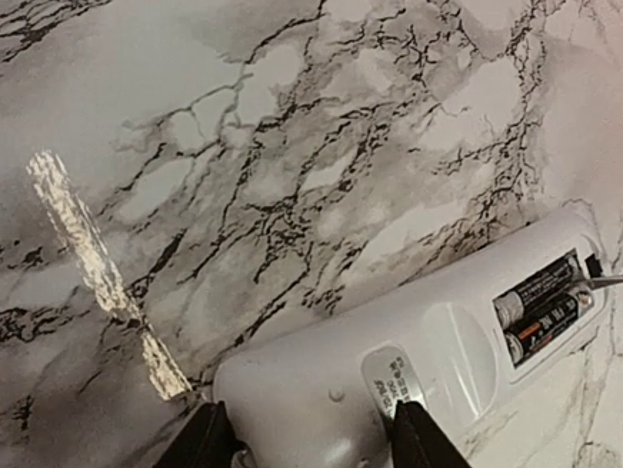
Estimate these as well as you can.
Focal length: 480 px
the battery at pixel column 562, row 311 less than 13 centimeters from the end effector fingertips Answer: Yep
